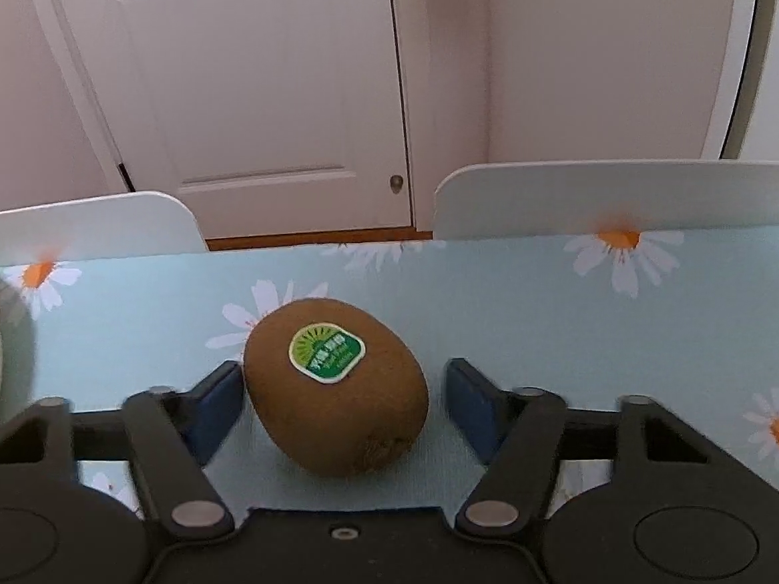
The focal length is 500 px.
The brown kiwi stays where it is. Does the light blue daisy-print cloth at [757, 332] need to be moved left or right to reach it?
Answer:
left
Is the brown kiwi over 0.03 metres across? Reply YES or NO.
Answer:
YES
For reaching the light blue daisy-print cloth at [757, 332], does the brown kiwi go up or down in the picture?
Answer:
up
